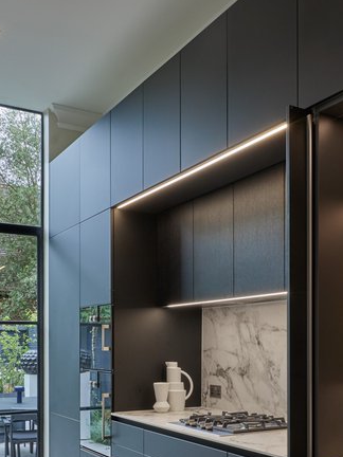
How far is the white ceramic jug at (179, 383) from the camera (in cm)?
414.8
